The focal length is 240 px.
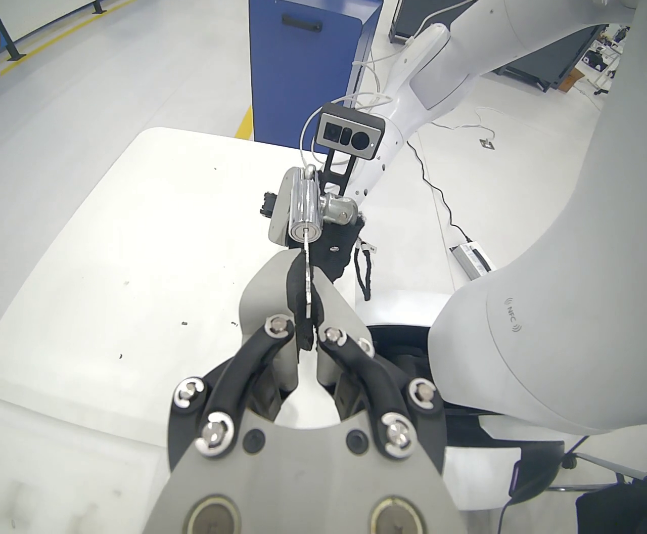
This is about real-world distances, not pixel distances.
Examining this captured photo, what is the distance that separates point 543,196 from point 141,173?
2.606m

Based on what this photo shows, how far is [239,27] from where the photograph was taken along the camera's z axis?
2.702m

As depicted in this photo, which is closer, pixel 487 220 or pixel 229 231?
pixel 229 231

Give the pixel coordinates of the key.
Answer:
[308,275]

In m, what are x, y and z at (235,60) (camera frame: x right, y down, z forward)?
(-0.712, -2.027, 2.231)

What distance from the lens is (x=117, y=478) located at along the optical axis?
0.843 ft

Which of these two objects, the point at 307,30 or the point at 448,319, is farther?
the point at 307,30

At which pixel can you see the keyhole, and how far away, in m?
[306, 233], 0.146 m

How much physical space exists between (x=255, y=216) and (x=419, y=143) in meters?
1.957

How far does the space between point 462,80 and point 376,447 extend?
48.2 centimetres

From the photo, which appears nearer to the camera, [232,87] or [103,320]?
[103,320]

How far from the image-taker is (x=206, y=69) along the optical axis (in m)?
2.082

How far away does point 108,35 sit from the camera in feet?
7.457

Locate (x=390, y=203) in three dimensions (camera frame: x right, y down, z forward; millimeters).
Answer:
(516, -431, 1531)

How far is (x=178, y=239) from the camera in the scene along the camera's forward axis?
480 millimetres

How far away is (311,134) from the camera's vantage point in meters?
1.090

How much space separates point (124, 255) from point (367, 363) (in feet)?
1.724

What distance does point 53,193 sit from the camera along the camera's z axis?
48.25 inches

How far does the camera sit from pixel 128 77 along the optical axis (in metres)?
1.873

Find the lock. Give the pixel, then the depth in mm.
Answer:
(302, 207), 147 mm
